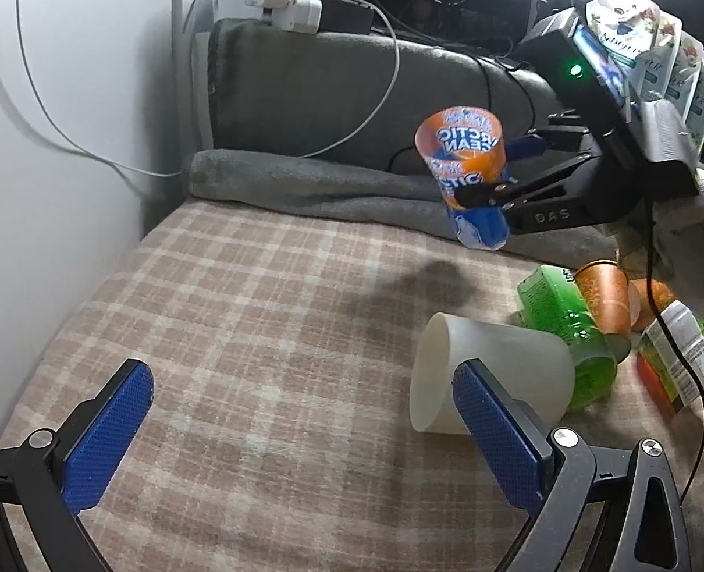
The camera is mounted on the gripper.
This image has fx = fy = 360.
Of the plaid blanket at (253, 337) and the surface at (227, 49), the lower depth value goes to the plaid blanket at (253, 337).
Of the green bottle at (567, 326) and the surface at (371, 460), nearest the camera position is the surface at (371, 460).
Of the surface at (437, 302) and the surface at (297, 400), the camera is farther from the surface at (437, 302).
